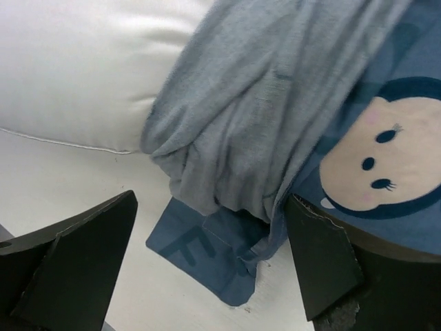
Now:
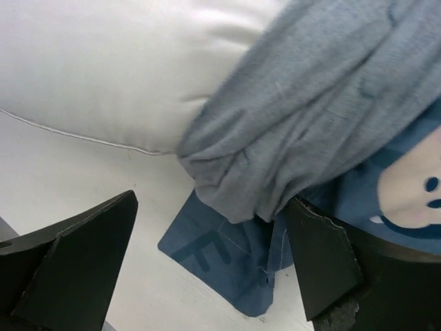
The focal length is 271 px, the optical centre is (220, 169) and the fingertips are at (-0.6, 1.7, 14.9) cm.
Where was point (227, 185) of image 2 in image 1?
[186, 178]
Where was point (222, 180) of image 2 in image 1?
[183, 174]
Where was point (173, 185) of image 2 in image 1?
[158, 185]
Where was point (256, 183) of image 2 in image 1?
[209, 174]
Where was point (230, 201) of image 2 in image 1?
[192, 193]
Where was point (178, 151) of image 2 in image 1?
[143, 149]
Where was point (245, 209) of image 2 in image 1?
[206, 199]
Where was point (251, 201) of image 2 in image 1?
[209, 192]
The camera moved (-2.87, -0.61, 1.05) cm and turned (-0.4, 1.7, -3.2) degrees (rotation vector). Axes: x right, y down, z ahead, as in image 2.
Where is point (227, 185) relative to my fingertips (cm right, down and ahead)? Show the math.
Same point in image 1: (186, 178)
Lens distortion: small
With the camera's turn undone = (186, 178) rotated by (0.4, -1.7, 3.2) degrees = (177, 174)
Parallax in x = 177 - 227 = -50 px
Pixels from centre = 177 - 220 = -43 px
Depth = (focal length × move right - pixels from centre × move ahead) / parallax = (271 × (-2.87) - (-43) × 1.05) / (-50) = (-777.77 - (-45.15)) / (-50) = -732.62 / (-50) = 14.7 cm
Right of the camera = (x - centre x) × depth / focal length = (227 - 220) × 14.7 / 271 = 0.4 cm
Down from the camera = (y - centre y) × depth / focal length = (185 - 169) × 14.7 / 271 = 0.9 cm
Offset = (right, down, depth) - fingertips = (0.4, 0.9, 14.7) - (-0.6, 1.7, 14.9) = (1.0, -0.8, -0.2) cm
Between the fingers? yes
